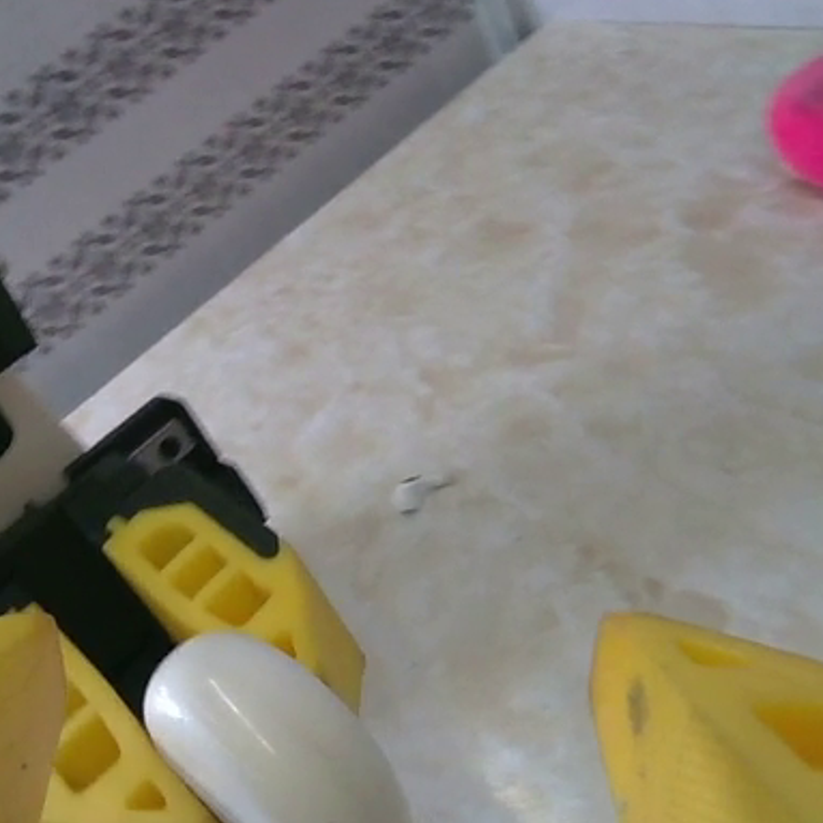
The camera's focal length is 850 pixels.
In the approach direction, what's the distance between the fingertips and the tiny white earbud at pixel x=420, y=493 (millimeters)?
324 mm
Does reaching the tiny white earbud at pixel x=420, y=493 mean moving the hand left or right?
right
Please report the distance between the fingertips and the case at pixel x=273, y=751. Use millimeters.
35 mm
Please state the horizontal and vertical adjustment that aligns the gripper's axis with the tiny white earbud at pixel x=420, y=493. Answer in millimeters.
right 56 mm, down 215 mm
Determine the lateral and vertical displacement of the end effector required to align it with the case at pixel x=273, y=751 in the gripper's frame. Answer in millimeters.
left 7 mm, down 32 mm
